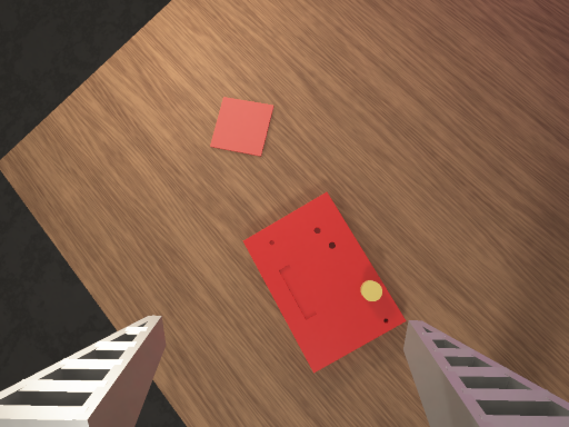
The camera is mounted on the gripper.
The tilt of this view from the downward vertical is 11°.
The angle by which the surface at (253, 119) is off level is 0°.
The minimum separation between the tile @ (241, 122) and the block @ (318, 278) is 107 millimeters.
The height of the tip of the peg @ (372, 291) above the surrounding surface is 19 millimeters.
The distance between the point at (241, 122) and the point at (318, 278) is 276 millimeters.
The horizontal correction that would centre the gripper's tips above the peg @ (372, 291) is 73 millimeters.
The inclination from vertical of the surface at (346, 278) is 90°.
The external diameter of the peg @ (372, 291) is 27 millimeters.
